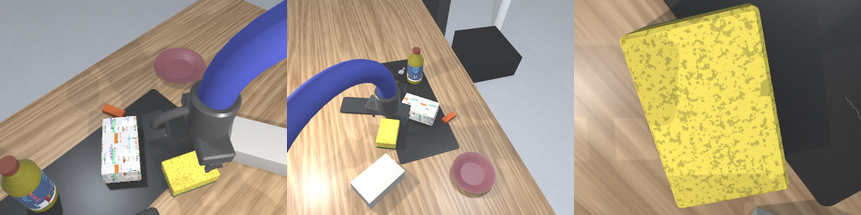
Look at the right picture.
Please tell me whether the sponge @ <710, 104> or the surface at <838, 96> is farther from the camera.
The surface at <838, 96> lies farther out.
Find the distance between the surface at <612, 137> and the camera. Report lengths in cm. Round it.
It's 20 cm away.
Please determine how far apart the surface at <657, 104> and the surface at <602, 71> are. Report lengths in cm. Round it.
About 6 cm.
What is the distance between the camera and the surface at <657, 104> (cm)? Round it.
The depth is 14 cm.
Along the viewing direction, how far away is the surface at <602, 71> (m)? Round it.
Its depth is about 0.18 m.
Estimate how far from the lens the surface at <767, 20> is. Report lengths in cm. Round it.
The depth is 16 cm.
